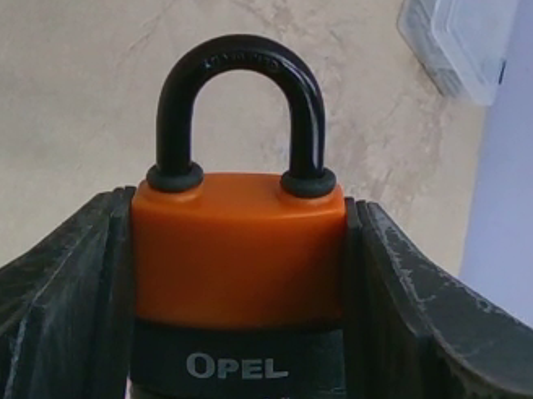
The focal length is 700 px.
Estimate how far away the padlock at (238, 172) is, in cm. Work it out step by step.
Real size ≈ 7.0 cm
Edge pixels: (237, 397), (240, 37)
Apparent size = √((240 − 237)² + (397 − 37)²) = 360 px
Distance from the camera = focal length × real size / apparent size = 700 × 7.0 / 360 = 13.6 cm
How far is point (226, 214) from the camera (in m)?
0.129
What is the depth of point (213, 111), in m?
0.396
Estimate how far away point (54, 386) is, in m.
0.085
